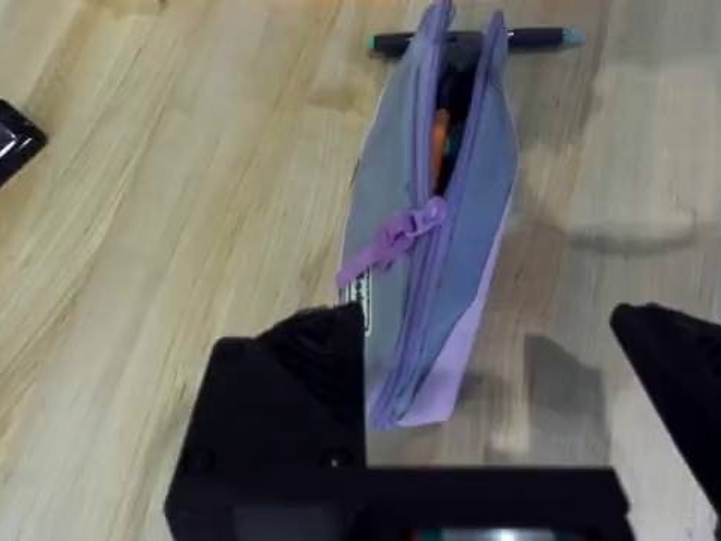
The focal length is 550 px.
Q: Find the distance between point (120, 233) and the camera.
A: ~342 mm.
Q: Is the unzipped bag at (436, 226) less than 310 mm from the camera?
A: Yes.
Q: camera to point (546, 176) distance pls
A: ~347 mm.
Q: Compute the depth of point (51, 507) in camera coordinates.
A: ~297 mm.
